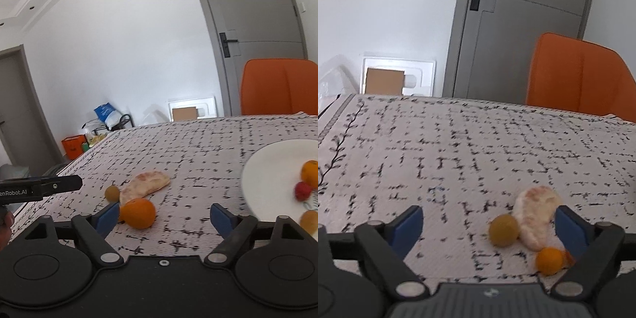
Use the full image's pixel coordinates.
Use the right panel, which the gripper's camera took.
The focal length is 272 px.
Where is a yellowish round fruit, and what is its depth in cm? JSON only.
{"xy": [503, 229], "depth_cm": 22.2}
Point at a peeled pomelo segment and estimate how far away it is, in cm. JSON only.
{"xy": [538, 210], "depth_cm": 25.8}
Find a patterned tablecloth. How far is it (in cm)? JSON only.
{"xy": [428, 157], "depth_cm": 32.4}
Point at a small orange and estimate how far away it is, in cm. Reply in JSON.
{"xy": [550, 260], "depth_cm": 20.2}
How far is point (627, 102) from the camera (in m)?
0.871
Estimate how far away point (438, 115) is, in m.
0.441
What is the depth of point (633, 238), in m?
0.085
